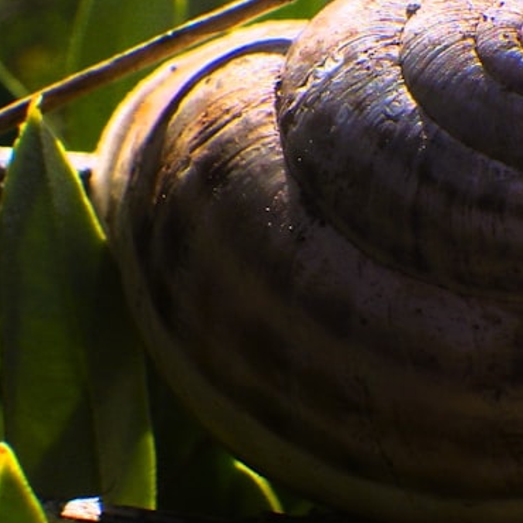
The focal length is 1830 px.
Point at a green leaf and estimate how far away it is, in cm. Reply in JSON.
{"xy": [53, 341], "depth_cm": 5.3}
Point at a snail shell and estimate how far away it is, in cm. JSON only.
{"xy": [451, 245], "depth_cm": 4.9}
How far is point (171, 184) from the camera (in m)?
0.05
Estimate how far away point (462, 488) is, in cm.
4.9
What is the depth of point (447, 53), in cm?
5.0
